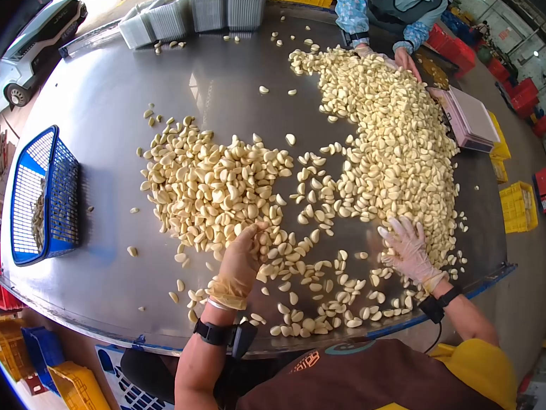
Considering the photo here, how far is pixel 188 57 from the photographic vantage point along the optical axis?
0.673 m

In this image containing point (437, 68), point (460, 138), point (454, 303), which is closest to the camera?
point (454, 303)

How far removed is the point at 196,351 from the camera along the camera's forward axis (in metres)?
0.279

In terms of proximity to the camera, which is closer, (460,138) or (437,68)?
(460,138)

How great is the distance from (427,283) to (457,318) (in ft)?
0.378

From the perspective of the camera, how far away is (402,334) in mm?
1170

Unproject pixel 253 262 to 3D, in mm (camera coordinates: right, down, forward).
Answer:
(-36, 103, 384)

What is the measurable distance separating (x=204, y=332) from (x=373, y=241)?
46.9cm

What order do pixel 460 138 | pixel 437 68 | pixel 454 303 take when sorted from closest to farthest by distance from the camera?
pixel 454 303, pixel 460 138, pixel 437 68

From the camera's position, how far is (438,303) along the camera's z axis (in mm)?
337

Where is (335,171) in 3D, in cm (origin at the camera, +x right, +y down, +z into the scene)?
(15.9, -8.6, 53.7)

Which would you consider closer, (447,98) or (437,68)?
(447,98)

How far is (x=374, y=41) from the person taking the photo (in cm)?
112.7

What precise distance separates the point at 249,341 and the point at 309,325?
153 millimetres

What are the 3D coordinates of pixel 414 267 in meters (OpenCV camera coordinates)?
(0.323, 0.144, 0.408)

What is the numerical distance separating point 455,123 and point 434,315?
72.3 centimetres

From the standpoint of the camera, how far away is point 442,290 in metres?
0.337

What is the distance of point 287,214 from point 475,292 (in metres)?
0.686

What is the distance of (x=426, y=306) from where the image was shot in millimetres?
368

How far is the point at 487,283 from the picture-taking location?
17.27 inches

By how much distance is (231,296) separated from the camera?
31.8cm

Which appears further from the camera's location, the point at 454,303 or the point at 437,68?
the point at 437,68

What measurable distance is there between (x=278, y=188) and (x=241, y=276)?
0.228 meters
